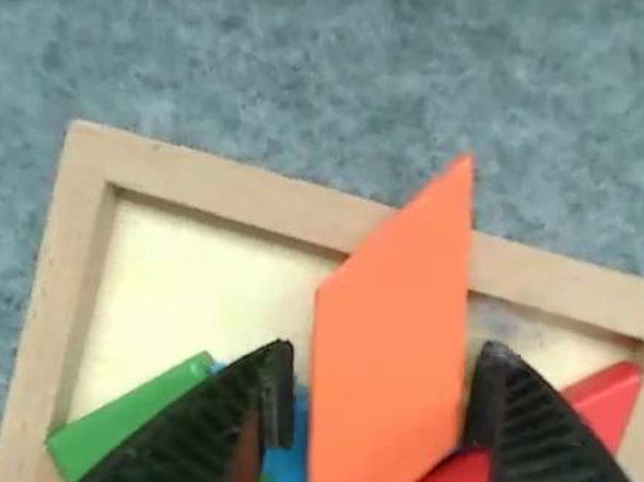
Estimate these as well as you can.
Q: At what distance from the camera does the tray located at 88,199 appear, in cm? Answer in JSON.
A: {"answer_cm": 12.3}
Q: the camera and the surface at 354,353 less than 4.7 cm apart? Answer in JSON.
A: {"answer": false}
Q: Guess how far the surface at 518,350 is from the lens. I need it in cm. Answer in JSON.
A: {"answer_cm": 12.3}
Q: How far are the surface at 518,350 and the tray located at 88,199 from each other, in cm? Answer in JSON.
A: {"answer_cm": 8.4}
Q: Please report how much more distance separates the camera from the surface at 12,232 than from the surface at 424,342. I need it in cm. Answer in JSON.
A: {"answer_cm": 2.6}
